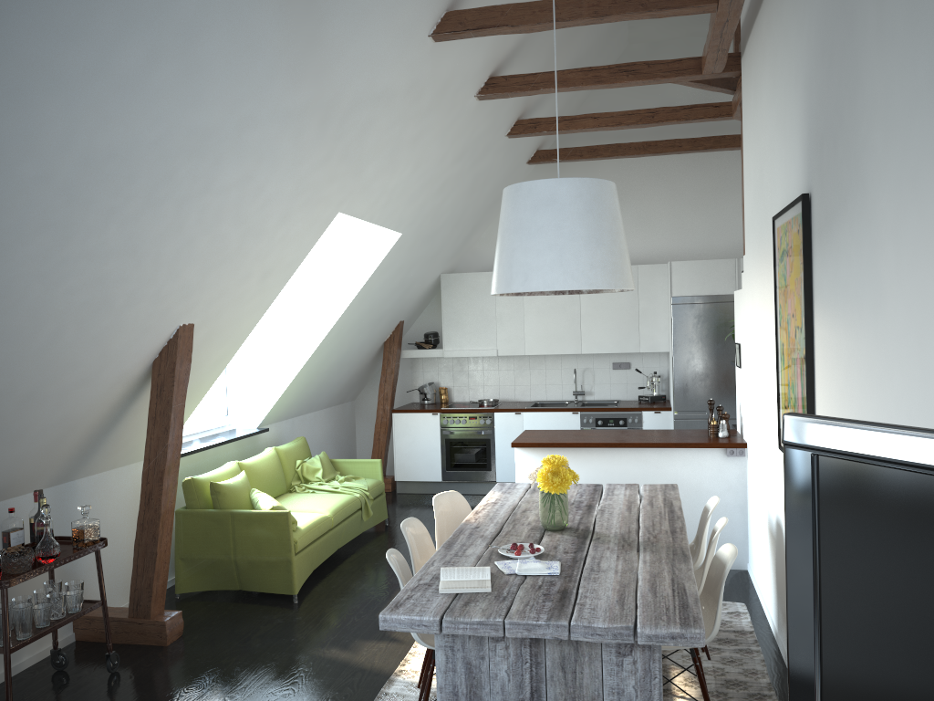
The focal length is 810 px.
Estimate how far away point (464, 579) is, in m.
3.21
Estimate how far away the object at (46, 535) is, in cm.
397.0
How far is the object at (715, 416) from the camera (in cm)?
607.8
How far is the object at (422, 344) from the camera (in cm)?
914.8
